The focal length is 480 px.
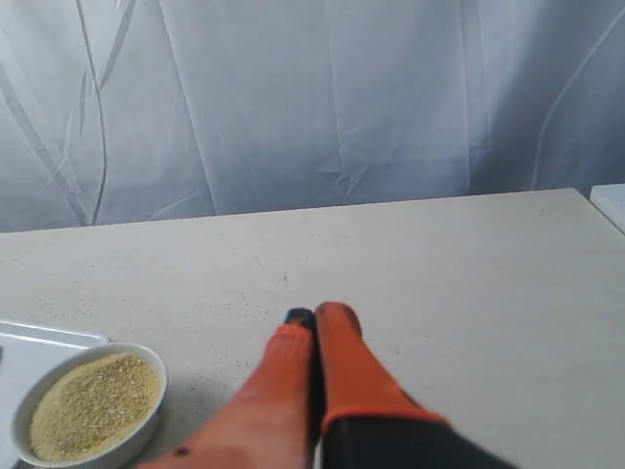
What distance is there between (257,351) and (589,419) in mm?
314

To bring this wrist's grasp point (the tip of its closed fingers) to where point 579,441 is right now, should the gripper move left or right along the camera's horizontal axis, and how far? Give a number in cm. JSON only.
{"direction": "right", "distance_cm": 21.7}

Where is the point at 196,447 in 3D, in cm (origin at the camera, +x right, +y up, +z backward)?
(-1.5, -3.1, -6.5)

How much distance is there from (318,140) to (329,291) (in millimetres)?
334

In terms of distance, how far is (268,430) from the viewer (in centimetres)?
6.8

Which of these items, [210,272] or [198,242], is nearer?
[210,272]

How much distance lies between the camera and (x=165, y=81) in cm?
79.8

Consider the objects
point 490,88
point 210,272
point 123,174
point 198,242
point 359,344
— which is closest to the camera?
point 359,344

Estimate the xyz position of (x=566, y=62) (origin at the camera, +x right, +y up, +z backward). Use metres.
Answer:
(0.404, 0.242, -0.768)

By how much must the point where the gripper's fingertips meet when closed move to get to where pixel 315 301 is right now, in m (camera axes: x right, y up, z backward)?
(0.004, -0.070, -0.460)

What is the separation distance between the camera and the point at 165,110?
824 mm

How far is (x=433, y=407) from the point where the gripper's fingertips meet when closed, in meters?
0.363

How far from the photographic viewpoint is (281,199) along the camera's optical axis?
2.952ft

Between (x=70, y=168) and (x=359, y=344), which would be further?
(x=70, y=168)

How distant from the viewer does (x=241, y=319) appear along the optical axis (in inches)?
22.28

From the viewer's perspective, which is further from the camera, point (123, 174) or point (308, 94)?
point (123, 174)

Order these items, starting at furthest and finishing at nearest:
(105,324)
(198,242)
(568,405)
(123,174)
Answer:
1. (123,174)
2. (198,242)
3. (105,324)
4. (568,405)

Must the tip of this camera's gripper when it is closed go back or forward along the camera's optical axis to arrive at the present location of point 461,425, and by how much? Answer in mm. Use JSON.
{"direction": "forward", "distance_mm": 299}

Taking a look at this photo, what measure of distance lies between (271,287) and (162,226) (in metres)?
0.263

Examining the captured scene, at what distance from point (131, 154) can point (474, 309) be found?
2.103 feet

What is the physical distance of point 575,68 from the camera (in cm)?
77.4

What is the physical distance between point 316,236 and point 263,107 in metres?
0.255

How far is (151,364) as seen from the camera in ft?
1.481

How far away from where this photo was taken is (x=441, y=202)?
2.471 feet

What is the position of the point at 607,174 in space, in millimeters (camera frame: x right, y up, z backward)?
(526, 72, -861)

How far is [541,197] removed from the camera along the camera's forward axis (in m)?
0.734

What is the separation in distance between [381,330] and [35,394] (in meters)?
0.331
